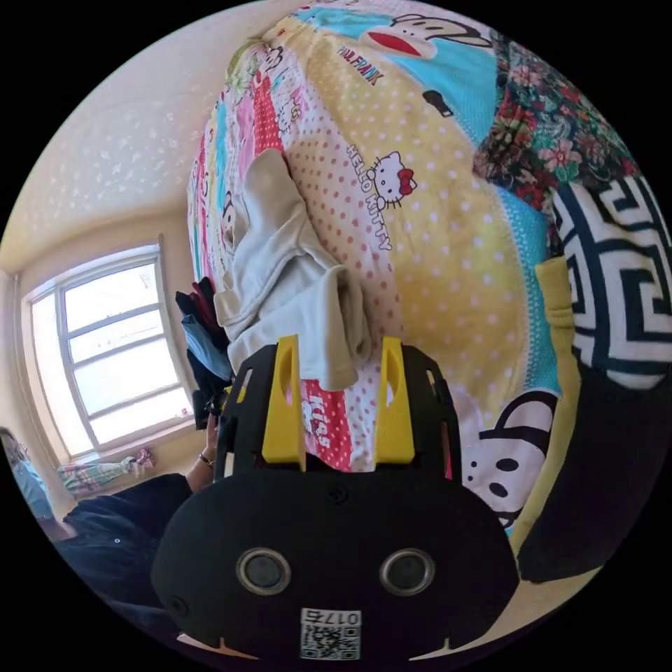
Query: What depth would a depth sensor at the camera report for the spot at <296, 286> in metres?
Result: Roughly 0.259 metres.
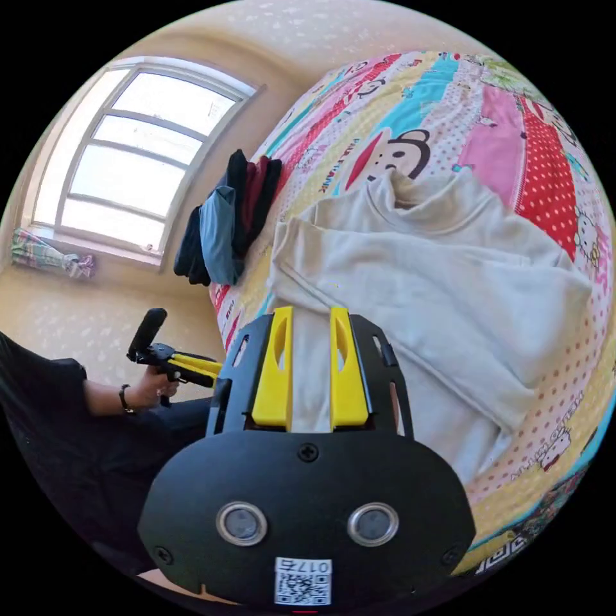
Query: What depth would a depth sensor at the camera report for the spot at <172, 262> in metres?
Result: Roughly 1.198 metres.
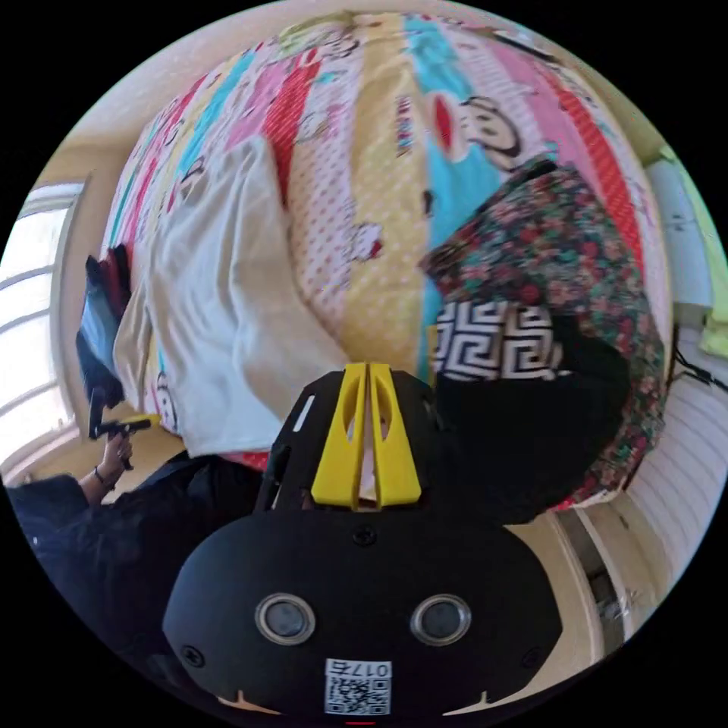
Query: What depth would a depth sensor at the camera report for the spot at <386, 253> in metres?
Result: Roughly 0.229 metres.
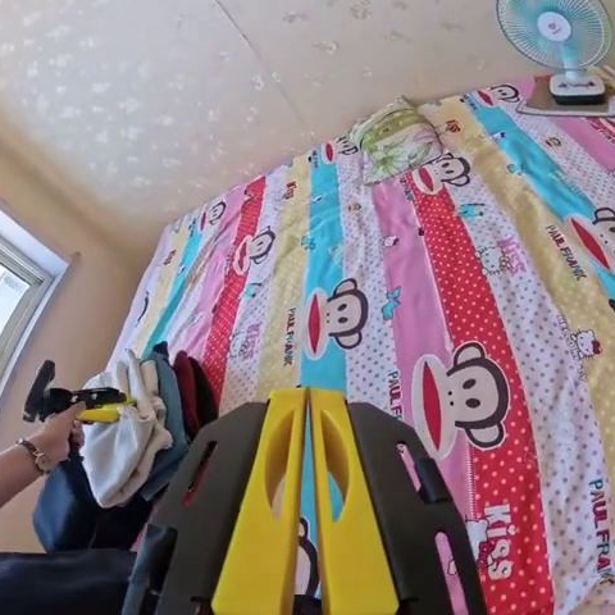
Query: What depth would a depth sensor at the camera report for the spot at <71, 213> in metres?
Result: Roughly 1.596 metres.
